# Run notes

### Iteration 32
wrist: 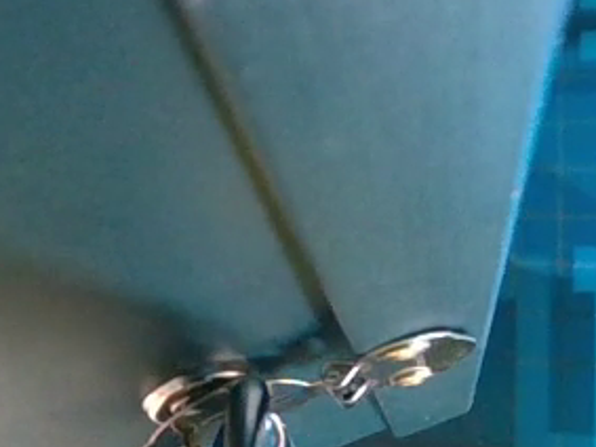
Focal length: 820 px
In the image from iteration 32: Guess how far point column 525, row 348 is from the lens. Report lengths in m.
0.640

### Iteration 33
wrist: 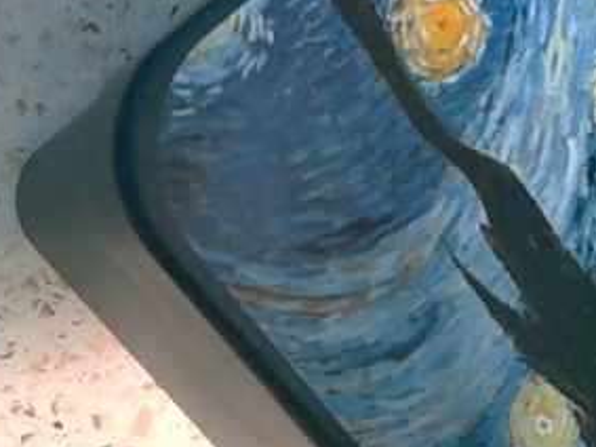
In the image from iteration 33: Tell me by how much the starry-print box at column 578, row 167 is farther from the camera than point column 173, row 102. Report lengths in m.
0.023
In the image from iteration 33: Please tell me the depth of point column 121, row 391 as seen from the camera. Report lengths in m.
0.147
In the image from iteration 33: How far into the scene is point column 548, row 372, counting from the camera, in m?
0.096
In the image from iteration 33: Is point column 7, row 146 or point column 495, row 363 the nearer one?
point column 495, row 363
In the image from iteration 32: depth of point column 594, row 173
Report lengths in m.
0.653
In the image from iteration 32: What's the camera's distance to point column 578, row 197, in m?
0.653
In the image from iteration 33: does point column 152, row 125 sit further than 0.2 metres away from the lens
Nope
